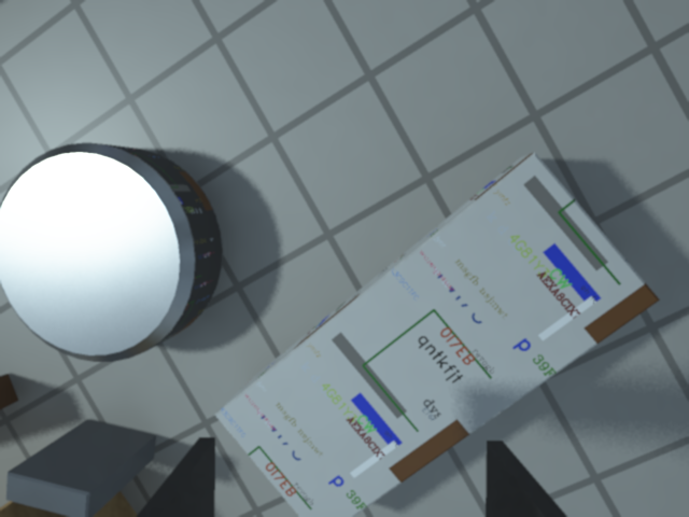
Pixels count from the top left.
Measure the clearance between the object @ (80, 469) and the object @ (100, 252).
1.6 in.
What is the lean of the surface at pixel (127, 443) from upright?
0 degrees.
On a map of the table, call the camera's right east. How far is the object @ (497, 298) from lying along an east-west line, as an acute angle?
41 degrees.
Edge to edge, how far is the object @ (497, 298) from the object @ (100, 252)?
1.4 in.
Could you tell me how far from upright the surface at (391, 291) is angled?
90 degrees.
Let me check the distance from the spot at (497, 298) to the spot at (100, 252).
5.7 in.
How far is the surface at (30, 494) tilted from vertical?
90 degrees.
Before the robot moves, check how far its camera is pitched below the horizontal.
78 degrees.
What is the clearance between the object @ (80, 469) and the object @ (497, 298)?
2.0 in.
